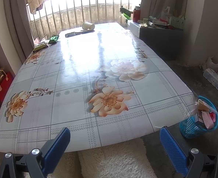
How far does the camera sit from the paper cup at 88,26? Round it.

76cm

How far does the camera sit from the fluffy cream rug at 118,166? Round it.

16cm

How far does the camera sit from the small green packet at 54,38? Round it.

55cm

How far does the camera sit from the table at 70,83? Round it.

29cm

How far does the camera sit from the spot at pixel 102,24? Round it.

88cm

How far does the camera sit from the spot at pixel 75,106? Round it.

24cm

